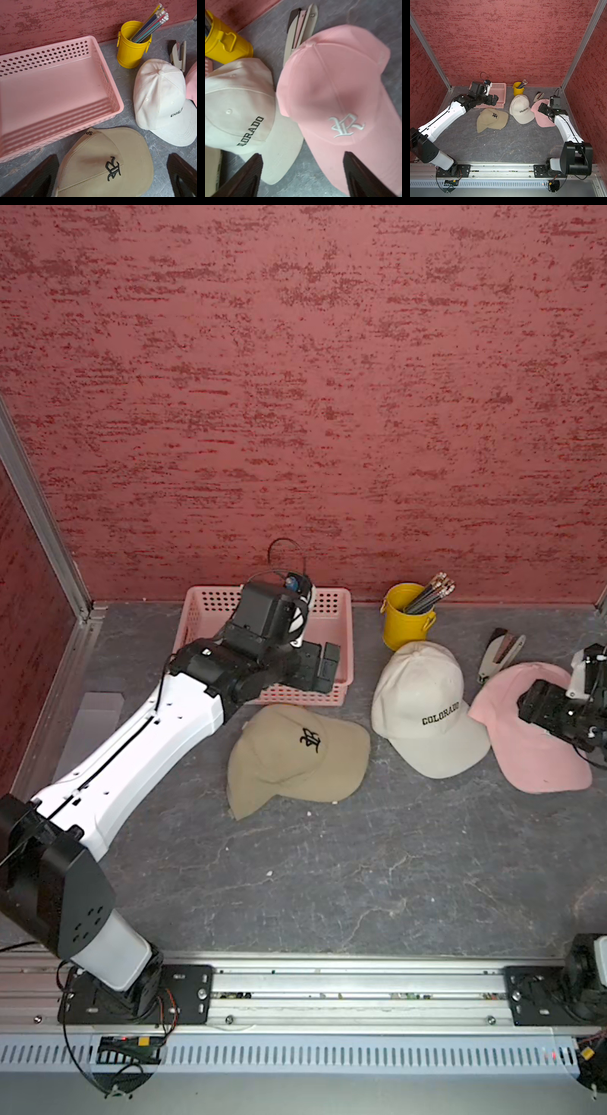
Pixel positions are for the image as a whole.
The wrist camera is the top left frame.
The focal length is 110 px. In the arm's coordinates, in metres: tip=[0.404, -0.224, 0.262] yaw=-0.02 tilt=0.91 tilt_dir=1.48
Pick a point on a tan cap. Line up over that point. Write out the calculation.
Tan cap: at (100, 160)
Where the gripper would land: (104, 154)
Gap right in the image ≈ -0.009 m
Gap up in the image ≈ -0.011 m
Image right, in the arm's axes = (cos(yaw), sin(yaw)) = (cos(-0.02), sin(-0.02)) = (1.000, -0.020)
Image up, in the arm's axes = (-sin(yaw), cos(yaw)) = (0.020, 1.000)
Move = gap right · image right + gap up · image up = -0.009 · (1.000, -0.020) + (-0.011) · (0.020, 1.000) = (-0.009, -0.011) m
Target = tip + move = (0.404, -0.224) + (-0.009, -0.011) = (0.395, -0.235) m
Distance to move = √((-0.009)² + (-0.011)²) = 0.014 m
Lined up before the move (within 0.02 m)? 0.014 < 0.02, so yes
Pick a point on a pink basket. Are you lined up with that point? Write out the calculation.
Pink basket: at (115, 102)
Where the gripper would land: (104, 154)
Gap right in the image ≈ 0.026 m
Gap up in the image ≈ 0.124 m
Image right, in the arm's axes = (cos(yaw), sin(yaw)) = (cos(-0.02), sin(-0.02)) = (1.000, -0.020)
Image up, in the arm's axes = (-sin(yaw), cos(yaw)) = (0.020, 1.000)
Move = gap right · image right + gap up · image up = 0.026 · (1.000, -0.020) + 0.124 · (0.020, 1.000) = (0.028, 0.123) m
Target = tip + move = (0.404, -0.224) + (0.028, 0.123) = (0.432, -0.101) m
Distance to move = √(0.028² + 0.123²) = 0.126 m
Lined up (within 0.02 m)? 0.126 ≥ 0.02, so no
